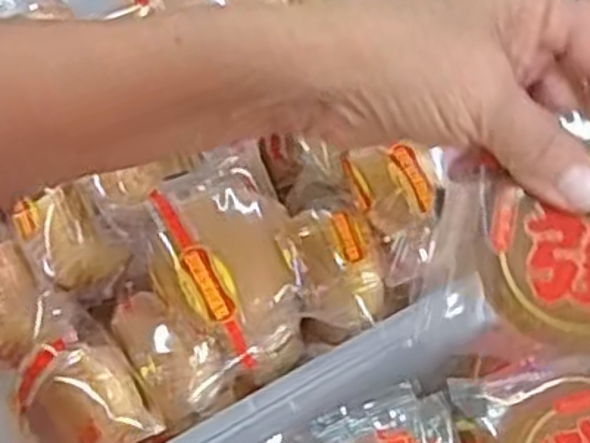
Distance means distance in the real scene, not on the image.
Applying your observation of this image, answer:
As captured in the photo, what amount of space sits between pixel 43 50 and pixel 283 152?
177mm

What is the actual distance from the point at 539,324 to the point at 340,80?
0.104 m

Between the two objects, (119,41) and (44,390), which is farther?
(44,390)

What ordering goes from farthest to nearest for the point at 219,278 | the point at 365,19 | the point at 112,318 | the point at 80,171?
the point at 112,318, the point at 219,278, the point at 80,171, the point at 365,19

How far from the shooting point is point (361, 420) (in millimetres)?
404

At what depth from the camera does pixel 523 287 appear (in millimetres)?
305

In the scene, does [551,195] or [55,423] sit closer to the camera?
[551,195]

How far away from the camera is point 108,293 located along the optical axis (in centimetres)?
43.9

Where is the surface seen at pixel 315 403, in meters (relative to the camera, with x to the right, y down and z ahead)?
(0.009, 0.079, 0.399)

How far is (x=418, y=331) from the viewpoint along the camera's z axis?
0.402 metres

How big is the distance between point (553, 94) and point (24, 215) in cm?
25.3

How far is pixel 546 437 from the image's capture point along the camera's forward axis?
0.381m

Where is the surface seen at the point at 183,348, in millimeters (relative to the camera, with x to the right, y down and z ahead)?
(-50, 56, 407)

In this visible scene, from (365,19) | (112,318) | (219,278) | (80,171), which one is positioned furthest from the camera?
(112,318)

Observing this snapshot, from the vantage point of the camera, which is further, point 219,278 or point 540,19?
point 219,278

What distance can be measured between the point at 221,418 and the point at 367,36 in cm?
18.9

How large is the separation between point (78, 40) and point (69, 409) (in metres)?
0.165

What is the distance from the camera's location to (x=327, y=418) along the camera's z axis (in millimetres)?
402

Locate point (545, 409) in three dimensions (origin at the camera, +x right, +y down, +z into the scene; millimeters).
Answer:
(104, 79, 385)

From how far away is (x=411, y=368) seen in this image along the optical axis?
0.403m

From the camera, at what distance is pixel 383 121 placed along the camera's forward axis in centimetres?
28.6

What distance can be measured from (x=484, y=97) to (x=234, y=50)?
7.6 cm

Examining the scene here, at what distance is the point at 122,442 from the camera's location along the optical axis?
0.397 metres
